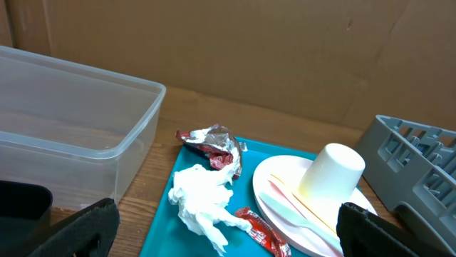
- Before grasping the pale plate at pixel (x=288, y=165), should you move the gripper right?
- yes
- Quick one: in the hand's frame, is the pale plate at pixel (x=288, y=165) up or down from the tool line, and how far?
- Shift 15.6 centimetres down.
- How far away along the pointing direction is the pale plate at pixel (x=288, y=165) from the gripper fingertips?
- Roughly 25.5 centimetres ahead of the tips.
